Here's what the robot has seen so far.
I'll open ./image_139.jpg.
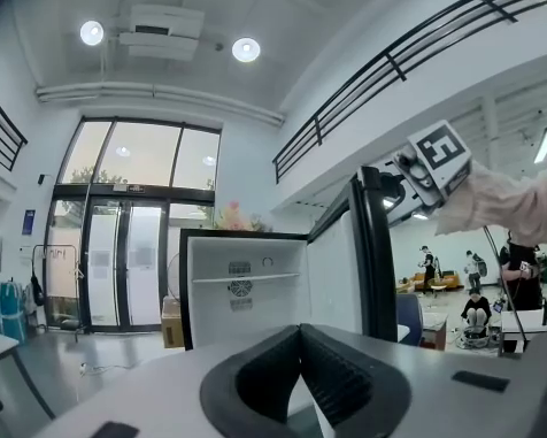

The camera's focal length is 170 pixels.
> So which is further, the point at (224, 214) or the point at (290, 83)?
point at (290, 83)
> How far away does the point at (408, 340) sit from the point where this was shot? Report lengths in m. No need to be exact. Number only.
0.8
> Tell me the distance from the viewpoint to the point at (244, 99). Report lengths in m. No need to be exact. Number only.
4.0
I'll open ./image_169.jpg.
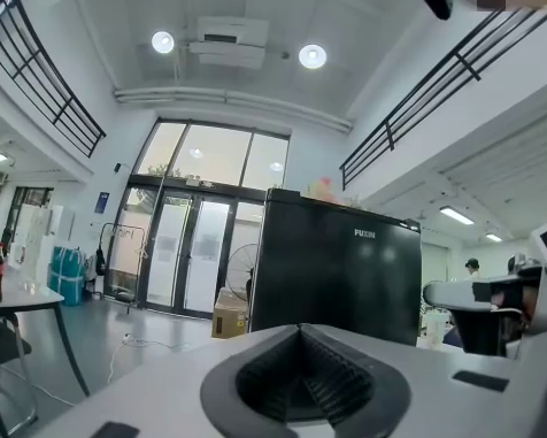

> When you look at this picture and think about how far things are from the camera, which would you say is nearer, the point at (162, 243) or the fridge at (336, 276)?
fridge at (336, 276)
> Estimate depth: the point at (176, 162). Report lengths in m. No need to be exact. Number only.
3.8
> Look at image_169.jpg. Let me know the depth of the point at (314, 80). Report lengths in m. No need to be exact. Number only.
3.5
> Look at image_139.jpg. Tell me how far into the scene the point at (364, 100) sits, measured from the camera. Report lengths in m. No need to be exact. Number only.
2.0
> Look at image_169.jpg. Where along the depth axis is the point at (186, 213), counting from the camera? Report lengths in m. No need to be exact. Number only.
3.6
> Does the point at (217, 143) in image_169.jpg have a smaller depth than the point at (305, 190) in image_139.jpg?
no
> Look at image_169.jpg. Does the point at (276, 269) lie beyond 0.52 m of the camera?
no
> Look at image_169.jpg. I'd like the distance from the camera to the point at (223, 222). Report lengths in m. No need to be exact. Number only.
3.6
